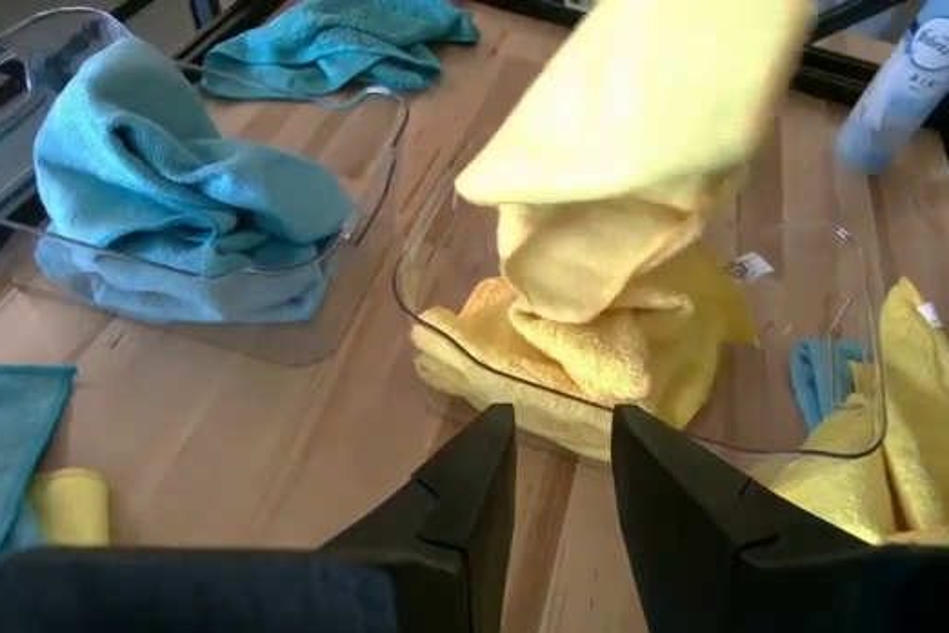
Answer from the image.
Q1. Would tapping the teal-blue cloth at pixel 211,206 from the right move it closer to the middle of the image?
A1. No

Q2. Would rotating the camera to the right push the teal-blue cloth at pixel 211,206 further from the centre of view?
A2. Yes

